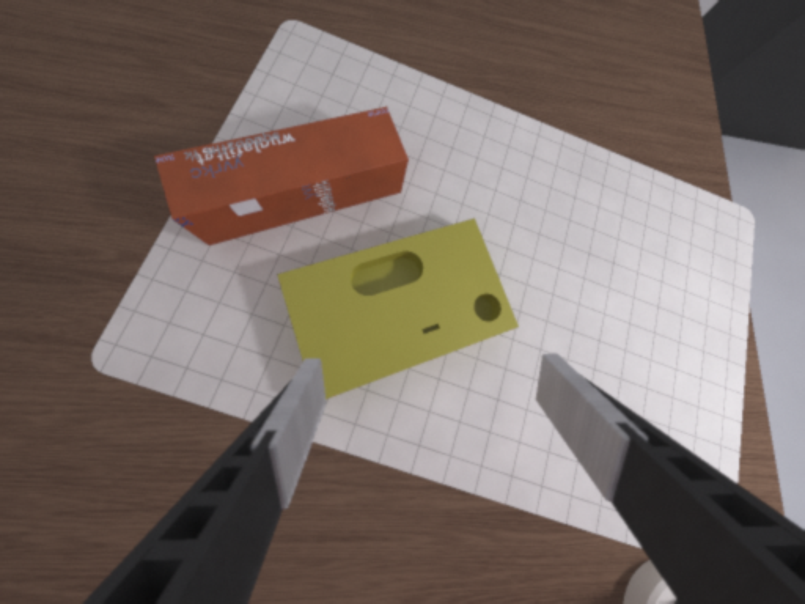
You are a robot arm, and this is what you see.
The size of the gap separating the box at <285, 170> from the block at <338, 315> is 0.05 m.
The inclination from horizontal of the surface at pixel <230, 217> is 90°.
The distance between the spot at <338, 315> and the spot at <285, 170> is 0.12 m.
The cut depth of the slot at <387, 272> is 0.02 m.
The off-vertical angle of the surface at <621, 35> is 90°.
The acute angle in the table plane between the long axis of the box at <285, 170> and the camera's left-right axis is 21°.
